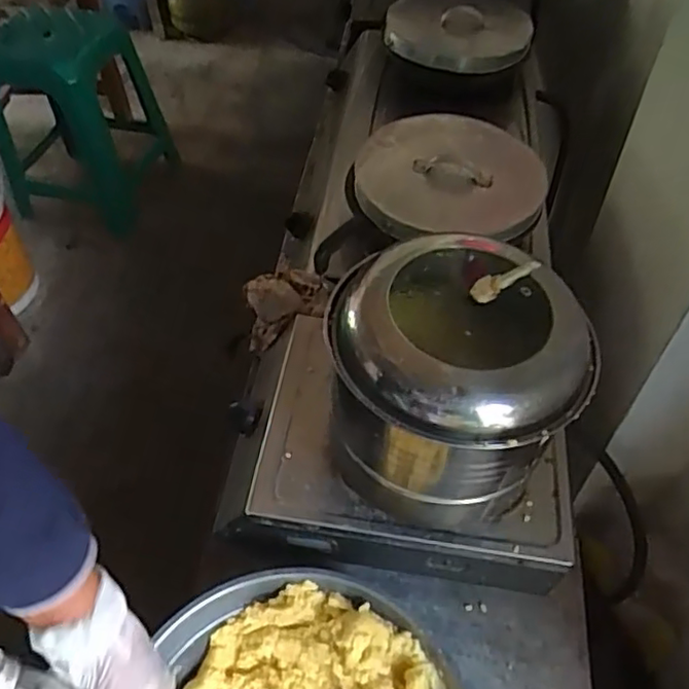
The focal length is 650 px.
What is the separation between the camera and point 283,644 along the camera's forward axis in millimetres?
611

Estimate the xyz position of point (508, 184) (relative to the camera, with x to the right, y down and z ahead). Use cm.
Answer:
(20.9, -20.4, 82.4)

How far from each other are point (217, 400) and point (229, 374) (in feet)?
0.239

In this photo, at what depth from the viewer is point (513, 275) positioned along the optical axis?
0.514 metres

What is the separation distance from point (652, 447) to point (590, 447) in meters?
0.090

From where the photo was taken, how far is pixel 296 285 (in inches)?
33.86

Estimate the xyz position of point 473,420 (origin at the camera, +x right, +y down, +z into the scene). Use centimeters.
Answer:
(10.0, 5.9, 50.2)

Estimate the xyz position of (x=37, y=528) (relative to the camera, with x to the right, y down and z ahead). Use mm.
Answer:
(-171, 102, 360)

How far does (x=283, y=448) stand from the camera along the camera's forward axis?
0.717 metres

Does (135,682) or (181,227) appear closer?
(135,682)

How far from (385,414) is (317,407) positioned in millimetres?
237

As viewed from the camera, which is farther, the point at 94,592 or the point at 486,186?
the point at 486,186

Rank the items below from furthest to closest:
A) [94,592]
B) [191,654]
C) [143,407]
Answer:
[143,407]
[191,654]
[94,592]

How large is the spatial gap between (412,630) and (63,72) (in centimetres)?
138.0

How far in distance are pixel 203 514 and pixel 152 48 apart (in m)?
1.623

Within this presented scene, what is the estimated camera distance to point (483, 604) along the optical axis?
71.3cm

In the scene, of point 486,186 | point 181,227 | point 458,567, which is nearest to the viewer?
point 458,567

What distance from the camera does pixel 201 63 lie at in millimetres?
2202

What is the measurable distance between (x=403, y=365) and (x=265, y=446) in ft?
0.902

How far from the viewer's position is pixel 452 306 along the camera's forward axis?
0.551 m

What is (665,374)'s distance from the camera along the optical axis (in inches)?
30.68

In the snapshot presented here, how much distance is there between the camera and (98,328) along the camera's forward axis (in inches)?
65.76

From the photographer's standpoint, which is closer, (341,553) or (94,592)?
(94,592)
